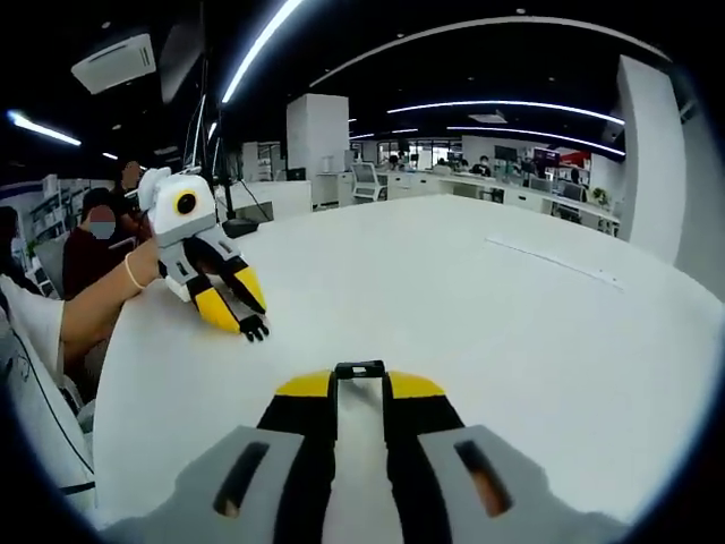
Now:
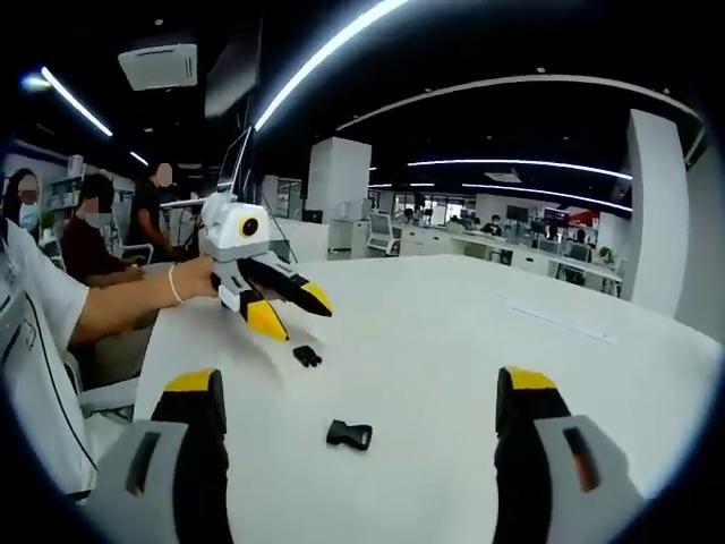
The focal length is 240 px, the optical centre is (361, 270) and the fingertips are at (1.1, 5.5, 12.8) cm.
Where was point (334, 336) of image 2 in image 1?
[289, 298]
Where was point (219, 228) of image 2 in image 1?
[154, 211]
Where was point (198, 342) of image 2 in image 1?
[161, 331]
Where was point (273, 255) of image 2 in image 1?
[220, 229]
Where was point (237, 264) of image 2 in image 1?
[182, 245]
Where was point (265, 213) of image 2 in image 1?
[205, 185]
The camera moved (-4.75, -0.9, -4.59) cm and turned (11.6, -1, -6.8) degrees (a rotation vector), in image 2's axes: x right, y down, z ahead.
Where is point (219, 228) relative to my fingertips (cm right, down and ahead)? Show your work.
Same point in image 1: (154, 211)
Lens distortion: too large to triangulate
Depth ≈ 24.4 cm
Right of the camera ≈ -16.9 cm
Down from the camera ≈ -5.0 cm
Offset = (right, down, depth) - fingertips = (-16.9, -5.0, 24.4) - (1.1, 5.5, 12.8) = (-18.0, -10.5, 11.6) cm
Between the fingers? no
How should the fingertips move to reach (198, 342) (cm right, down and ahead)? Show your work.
Same point in image 1: (161, 331)
Lens distortion: too large to triangulate
Depth ≈ 21.7 cm
Right of the camera ≈ -18.5 cm
Down from the camera ≈ 8.2 cm
Offset = (right, down, depth) - fingertips = (-18.5, 8.2, 21.7) - (1.1, 5.5, 12.8) = (-19.6, 2.7, 8.9) cm
Between the fingers? no
